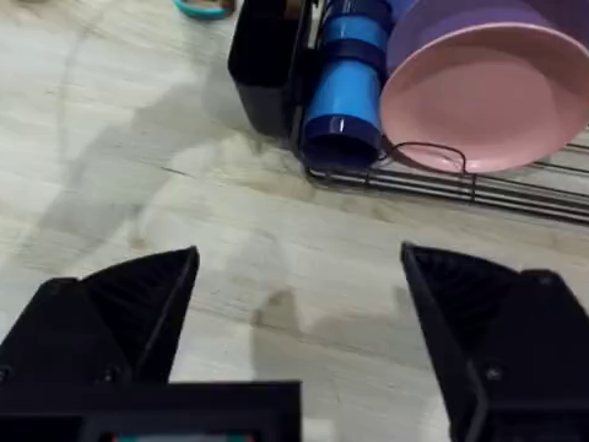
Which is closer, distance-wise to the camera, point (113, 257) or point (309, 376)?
point (309, 376)

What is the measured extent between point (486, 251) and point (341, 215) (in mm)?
153

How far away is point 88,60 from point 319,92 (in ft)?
0.945

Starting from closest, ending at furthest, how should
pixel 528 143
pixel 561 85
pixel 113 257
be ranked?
pixel 561 85 < pixel 528 143 < pixel 113 257

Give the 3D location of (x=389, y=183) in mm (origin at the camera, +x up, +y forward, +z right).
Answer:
(40, 480, 102)

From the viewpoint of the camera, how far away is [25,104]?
50.4 centimetres

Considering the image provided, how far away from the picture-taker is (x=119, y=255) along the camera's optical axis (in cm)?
46.1

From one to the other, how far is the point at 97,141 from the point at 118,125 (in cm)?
2.9

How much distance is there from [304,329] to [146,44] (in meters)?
0.372

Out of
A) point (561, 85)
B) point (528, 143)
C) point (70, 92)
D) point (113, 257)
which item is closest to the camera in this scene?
point (561, 85)

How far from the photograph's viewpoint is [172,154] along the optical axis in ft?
1.603

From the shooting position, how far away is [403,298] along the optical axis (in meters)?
0.450

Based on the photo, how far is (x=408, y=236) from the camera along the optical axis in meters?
0.466

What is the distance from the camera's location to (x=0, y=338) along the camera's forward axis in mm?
441

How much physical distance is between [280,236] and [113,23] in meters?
0.327

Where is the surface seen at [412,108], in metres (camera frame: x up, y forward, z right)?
(0.105, 0.417, 0.110)

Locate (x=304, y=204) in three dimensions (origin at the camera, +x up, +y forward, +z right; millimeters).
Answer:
(18, 475, 11)

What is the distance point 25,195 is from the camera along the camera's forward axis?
477 millimetres

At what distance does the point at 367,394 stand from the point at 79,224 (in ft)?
1.112

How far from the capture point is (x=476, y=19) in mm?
384

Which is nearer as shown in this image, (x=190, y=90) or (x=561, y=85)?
(x=561, y=85)

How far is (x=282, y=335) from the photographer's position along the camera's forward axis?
0.442 m

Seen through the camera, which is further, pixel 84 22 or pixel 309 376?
pixel 84 22
